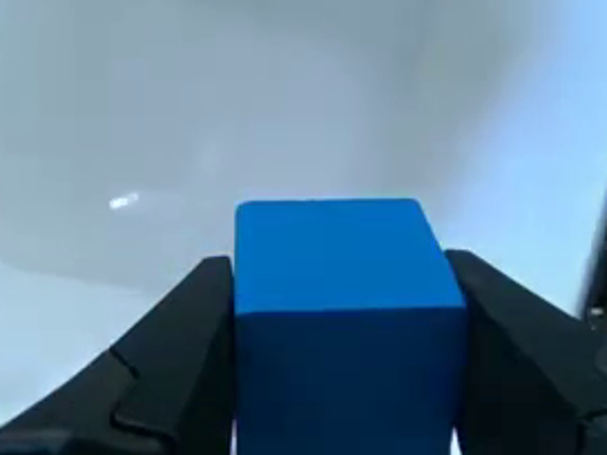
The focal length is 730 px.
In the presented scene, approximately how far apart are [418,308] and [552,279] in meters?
0.10

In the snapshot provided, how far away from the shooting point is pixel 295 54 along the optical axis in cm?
21.3

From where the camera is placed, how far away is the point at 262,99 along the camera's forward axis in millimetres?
211

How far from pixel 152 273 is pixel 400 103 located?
93mm

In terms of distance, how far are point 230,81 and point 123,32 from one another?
34 millimetres

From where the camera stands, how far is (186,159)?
0.674 feet

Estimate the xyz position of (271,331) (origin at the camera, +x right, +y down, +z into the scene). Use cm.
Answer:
(-0.4, 1.2, 9.0)

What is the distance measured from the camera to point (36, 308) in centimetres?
19.7

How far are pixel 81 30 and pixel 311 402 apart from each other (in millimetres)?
132

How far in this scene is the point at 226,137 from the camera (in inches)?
8.24

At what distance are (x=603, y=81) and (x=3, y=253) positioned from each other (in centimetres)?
16.0

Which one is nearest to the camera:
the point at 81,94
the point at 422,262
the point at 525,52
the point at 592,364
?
the point at 592,364

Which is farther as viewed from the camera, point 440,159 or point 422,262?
point 440,159

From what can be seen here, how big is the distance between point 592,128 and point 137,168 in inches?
4.70

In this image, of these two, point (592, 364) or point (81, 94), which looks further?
point (81, 94)

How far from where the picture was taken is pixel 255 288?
0.09 m

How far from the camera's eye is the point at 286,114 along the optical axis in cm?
21.6

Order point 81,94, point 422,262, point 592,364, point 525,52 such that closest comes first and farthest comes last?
point 592,364, point 422,262, point 81,94, point 525,52

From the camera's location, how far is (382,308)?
0.09 m

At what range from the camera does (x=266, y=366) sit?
0.301 ft

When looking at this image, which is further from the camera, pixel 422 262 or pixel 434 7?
pixel 434 7

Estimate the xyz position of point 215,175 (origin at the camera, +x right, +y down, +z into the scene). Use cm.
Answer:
(-2.6, -1.6, 21.0)

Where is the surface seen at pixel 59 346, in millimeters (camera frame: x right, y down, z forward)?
(-68, 33, 201)
